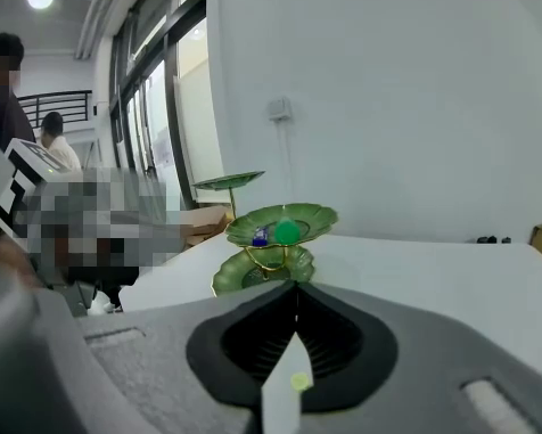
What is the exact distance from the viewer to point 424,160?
418 millimetres

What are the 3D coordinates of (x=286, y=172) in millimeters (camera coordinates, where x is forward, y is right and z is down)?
(716, 64, -190)

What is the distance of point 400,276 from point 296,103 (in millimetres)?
674

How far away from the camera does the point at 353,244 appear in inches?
19.69

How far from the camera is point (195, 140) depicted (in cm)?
143.6

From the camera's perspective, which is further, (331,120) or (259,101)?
(259,101)

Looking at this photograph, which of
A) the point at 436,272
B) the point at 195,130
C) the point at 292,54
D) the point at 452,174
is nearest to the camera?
the point at 436,272

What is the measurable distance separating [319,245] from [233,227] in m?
0.32

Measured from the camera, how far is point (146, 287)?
478mm

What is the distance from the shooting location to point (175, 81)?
4.310 ft

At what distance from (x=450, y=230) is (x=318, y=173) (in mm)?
556

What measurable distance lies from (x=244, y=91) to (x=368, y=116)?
1.816 feet

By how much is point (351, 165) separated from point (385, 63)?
38.9 cm

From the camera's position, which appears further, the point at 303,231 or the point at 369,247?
the point at 369,247

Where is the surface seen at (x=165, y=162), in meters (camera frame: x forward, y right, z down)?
(1.768, -1.208, -0.590)

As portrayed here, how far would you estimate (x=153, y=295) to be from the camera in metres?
0.44

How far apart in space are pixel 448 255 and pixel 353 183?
0.39m

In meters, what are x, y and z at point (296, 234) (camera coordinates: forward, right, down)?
(0.241, 0.036, 0.024)

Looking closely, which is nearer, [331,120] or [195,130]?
[331,120]

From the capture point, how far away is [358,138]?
51.4cm

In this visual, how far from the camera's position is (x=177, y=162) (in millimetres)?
1544

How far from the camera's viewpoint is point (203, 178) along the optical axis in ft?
5.04

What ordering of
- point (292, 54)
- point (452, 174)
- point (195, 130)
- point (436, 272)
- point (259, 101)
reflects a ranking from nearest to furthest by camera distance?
point (436, 272) → point (452, 174) → point (292, 54) → point (259, 101) → point (195, 130)
